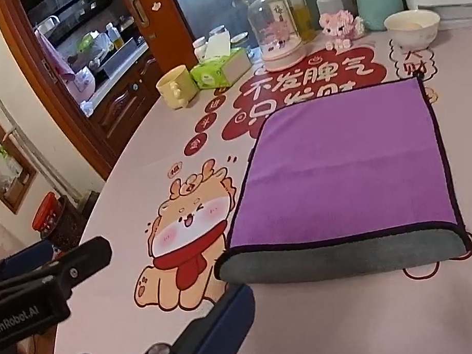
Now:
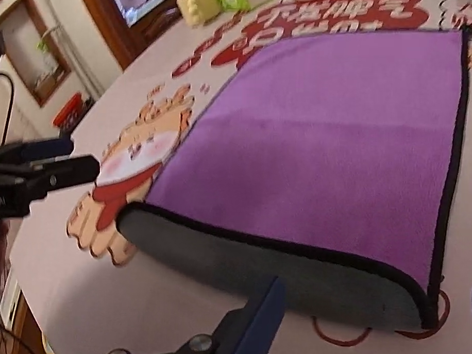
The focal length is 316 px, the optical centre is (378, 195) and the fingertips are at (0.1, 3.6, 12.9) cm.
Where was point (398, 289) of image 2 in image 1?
[448, 232]
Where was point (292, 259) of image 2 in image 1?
[383, 239]
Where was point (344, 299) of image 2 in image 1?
[421, 249]
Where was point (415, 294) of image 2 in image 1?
[458, 232]
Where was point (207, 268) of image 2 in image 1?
[318, 268]
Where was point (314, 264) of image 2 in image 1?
[398, 236]
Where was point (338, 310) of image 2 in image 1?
[419, 258]
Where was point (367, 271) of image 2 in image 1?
[429, 229]
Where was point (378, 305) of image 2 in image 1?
[441, 245]
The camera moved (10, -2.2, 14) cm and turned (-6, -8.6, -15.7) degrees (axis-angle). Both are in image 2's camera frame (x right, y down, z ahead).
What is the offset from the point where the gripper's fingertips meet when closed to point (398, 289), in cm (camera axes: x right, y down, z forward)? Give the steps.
Same point in image 1: (448, 232)
Lens distortion: small
With the camera's turn undone = (448, 232) rotated by (6, 8.6, 15.7) degrees = (490, 225)
Disparity in x = 490 - 398 = 92 px
Pixels from centre = 490 - 378 = 112 px
Depth = (focal length * move right - pixels from centre * move ahead) / disparity = (316 * 10 - 112 * 14) / 92 = (3160 - 1568) / 92 = 1592 / 92 = 17.3 cm
Right of the camera ~ 1.1 cm
Down from the camera ~ 5.3 cm
From the fingertips = (right, down, depth) - fingertips = (1.1, 5.3, 17.3) - (0.1, 3.6, 12.9) = (1.0, 1.7, 4.4) cm
Between the fingers? no
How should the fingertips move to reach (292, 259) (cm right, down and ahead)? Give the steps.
Same point in image 1: (383, 239)
Lens distortion: small
With the camera's turn undone = (383, 239) rotated by (6, 8.6, 15.7) degrees = (422, 212)
Disparity in x = 422 - 292 = 130 px
Pixels from centre = 422 - 378 = 44 px
Depth = (focal length * move right - pixels from centre * move ahead) / disparity = (316 * 10 - 44 * 14) / 130 = (3160 - 616) / 130 = 2544 / 130 = 19.6 cm
Right of the camera ~ -5.6 cm
Down from the camera ~ 4.1 cm
From the fingertips = (right, down, depth) - fingertips = (-5.6, 4.1, 19.6) - (0.1, 3.6, 12.9) = (-5.7, 0.5, 6.7) cm
Between the fingers? no
